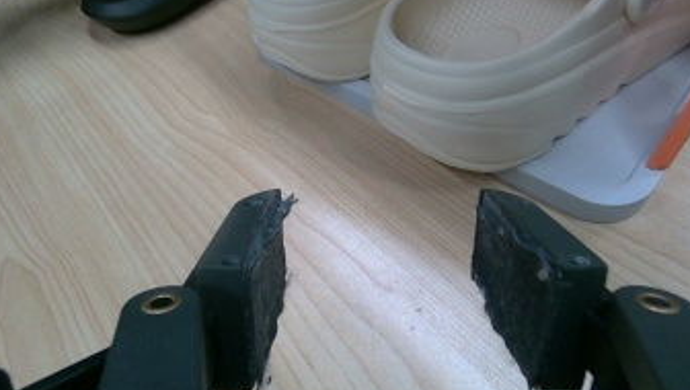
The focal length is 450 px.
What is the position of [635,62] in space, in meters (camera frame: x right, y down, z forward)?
(0.129, -0.059, 0.198)

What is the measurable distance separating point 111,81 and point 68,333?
180 mm

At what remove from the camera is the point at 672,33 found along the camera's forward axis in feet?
0.66

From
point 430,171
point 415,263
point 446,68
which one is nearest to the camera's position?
point 446,68

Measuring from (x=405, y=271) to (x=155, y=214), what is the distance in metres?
0.13

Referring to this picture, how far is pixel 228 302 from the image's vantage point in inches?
2.83

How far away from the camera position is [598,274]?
0.233 feet

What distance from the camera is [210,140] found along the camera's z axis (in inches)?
9.89

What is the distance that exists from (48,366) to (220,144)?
0.428ft

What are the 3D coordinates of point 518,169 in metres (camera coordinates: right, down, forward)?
(0.075, -0.011, 0.193)

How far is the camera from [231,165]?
0.24m

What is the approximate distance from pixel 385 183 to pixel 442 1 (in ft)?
0.29

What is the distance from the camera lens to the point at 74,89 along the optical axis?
302mm

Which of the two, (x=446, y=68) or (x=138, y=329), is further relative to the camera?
(x=446, y=68)

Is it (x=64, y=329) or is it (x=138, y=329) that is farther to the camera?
(x=64, y=329)

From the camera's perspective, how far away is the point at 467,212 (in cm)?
19.8

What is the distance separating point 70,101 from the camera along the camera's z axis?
0.29 meters

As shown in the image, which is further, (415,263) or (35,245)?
(35,245)

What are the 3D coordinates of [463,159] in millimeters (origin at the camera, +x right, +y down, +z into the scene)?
(48, -15, 184)

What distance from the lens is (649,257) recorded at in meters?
0.17

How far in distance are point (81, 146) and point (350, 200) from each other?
0.17 m

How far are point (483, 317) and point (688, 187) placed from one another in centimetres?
10.7

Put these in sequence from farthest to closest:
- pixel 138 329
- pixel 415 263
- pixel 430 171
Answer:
pixel 430 171
pixel 415 263
pixel 138 329
